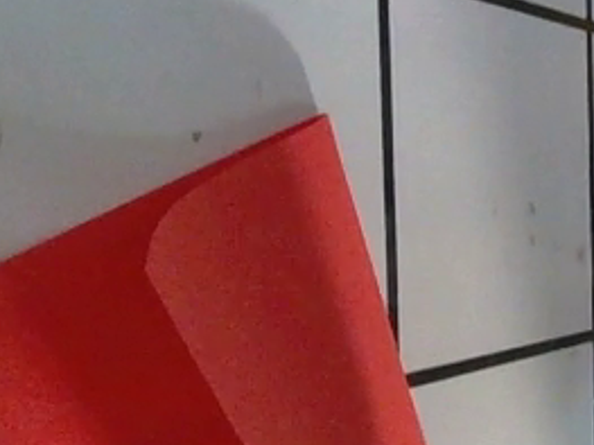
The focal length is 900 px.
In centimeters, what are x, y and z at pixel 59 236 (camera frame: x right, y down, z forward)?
(-3.9, 0.2, 15.6)

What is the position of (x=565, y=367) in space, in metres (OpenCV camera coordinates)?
(0.083, 0.045, 0.268)

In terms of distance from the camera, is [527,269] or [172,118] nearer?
[172,118]

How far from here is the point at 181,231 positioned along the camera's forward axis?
17.2 centimetres

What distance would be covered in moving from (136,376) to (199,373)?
14 mm

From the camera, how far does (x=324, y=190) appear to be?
0.645ft

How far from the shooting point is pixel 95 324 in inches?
6.31

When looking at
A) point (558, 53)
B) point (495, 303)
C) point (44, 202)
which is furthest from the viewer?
point (558, 53)

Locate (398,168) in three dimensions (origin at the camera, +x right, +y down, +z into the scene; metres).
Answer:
(0.025, -0.013, 0.216)

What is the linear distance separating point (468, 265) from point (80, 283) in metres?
0.112

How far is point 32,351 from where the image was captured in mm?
152

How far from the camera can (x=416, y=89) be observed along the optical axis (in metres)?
0.221

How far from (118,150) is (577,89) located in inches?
6.53

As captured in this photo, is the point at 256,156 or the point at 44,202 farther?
the point at 256,156

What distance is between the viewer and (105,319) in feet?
0.529

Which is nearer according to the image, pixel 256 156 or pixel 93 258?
pixel 93 258

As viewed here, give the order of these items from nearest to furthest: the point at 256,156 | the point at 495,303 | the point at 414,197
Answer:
the point at 256,156 < the point at 414,197 < the point at 495,303

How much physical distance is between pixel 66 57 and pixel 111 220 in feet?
0.094

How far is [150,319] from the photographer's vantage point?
0.549 ft

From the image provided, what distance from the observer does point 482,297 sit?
23.8cm

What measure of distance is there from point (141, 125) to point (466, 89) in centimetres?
10.1

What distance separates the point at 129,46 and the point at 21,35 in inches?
0.80

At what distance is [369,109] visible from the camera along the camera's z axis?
0.209 meters
